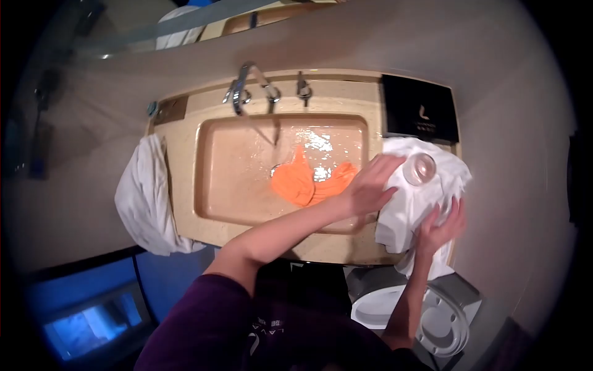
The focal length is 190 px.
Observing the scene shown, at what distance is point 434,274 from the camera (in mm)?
419

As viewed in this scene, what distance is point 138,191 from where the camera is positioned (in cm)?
50.7

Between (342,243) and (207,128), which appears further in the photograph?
(207,128)

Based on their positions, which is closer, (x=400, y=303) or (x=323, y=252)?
(x=400, y=303)

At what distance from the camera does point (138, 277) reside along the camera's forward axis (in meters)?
1.68

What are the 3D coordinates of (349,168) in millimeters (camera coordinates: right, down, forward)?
(188, -38, 604)

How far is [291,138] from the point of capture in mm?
653

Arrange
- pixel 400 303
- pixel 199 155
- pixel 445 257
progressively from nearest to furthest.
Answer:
pixel 400 303, pixel 445 257, pixel 199 155

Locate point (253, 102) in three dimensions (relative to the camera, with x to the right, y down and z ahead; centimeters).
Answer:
(-12.3, -24.9, 57.0)

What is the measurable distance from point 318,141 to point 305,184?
15.2 centimetres

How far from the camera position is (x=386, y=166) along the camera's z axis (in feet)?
1.11

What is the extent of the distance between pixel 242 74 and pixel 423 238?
1.761 feet

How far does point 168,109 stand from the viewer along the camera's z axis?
645 millimetres

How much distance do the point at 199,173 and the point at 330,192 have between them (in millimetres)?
495

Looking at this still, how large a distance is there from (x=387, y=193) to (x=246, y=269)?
0.31m

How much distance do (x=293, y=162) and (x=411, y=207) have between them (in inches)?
15.98

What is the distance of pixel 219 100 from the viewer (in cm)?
64.0

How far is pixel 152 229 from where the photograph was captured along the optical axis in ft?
1.89

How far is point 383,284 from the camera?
1178mm

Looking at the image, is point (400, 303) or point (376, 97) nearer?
point (400, 303)

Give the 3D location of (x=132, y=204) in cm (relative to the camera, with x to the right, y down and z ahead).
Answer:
(-56.3, 8.4, 49.3)

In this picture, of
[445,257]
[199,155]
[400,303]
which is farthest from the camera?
[199,155]

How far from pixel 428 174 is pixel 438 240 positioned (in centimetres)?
19.1
